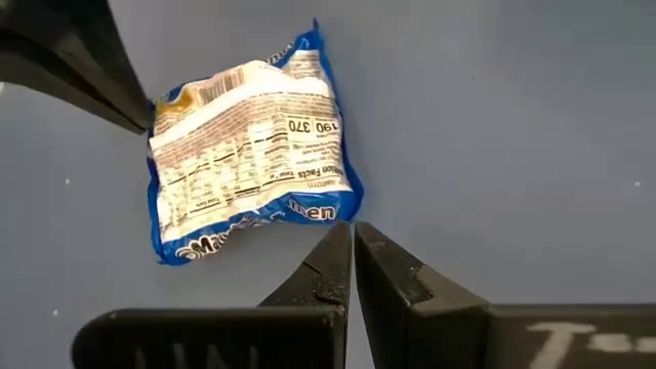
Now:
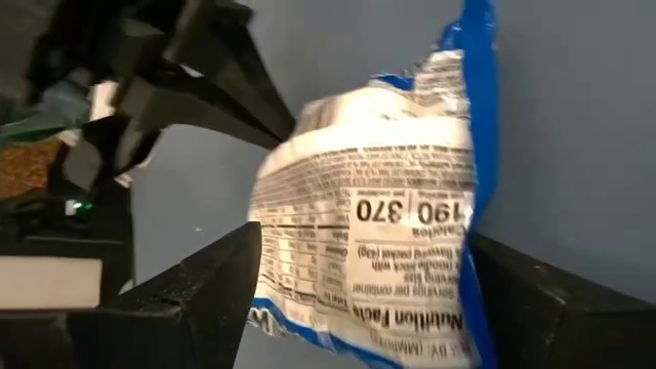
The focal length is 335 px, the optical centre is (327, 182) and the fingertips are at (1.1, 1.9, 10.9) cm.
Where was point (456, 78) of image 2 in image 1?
[315, 65]
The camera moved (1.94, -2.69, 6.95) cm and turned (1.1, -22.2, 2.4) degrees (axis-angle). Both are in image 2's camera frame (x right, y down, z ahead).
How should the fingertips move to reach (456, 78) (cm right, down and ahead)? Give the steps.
In image 1: (315, 65)
Lens distortion: small, but there's too little parallax to triangulate reliably
Depth ≈ 9.6 cm
Right of the camera = (x - centre x) * depth / focal length = (456 - 327) * 9.6 / 335 = 3.7 cm
Down from the camera = (y - centre y) * depth / focal length = (78 - 182) * 9.6 / 335 = -3.0 cm
From the fingertips = (right, down, depth) - fingertips = (3.7, -3.0, 9.6) - (1.1, 1.9, 10.9) = (2.6, -4.9, -1.3) cm
If I closed now, would that point be between the fingertips? no
